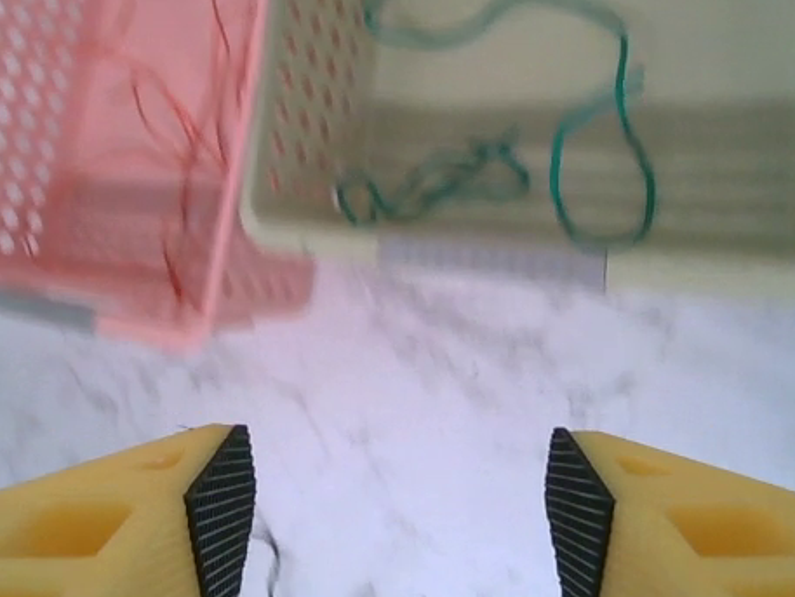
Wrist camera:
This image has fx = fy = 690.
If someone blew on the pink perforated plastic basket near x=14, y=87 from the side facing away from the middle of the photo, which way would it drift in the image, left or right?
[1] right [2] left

1

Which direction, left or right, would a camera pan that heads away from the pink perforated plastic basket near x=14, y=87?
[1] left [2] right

2

